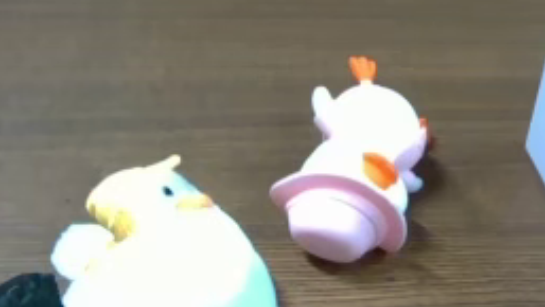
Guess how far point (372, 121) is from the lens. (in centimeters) 34.6 cm
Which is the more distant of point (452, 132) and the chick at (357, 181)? Point (452, 132)
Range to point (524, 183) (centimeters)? 37.6 cm
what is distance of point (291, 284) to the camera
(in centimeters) 32.4 cm
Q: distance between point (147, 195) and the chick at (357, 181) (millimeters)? 87 mm
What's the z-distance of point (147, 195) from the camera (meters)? 0.303 m
